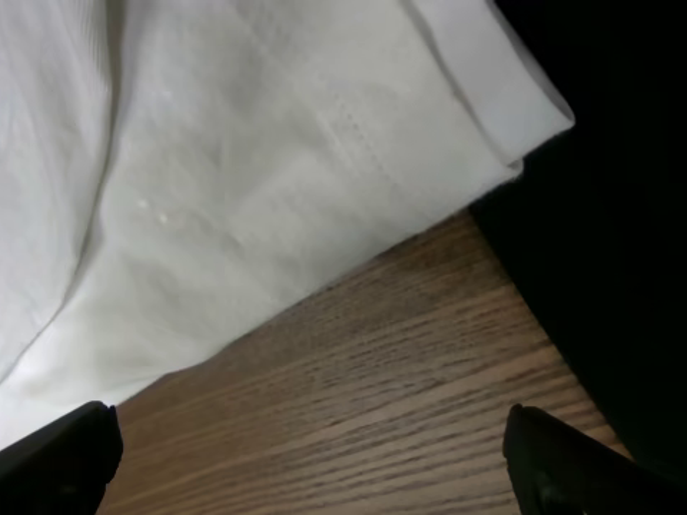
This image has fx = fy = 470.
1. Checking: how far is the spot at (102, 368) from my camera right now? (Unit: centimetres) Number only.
18.5
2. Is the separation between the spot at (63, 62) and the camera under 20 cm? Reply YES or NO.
YES
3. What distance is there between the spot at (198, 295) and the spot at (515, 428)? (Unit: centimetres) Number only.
10.3
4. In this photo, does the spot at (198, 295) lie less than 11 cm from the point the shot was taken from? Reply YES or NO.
NO
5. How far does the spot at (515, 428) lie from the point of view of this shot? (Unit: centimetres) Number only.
9.4
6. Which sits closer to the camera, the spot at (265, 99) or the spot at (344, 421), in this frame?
spot at (265, 99)
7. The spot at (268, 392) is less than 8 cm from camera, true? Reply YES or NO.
NO
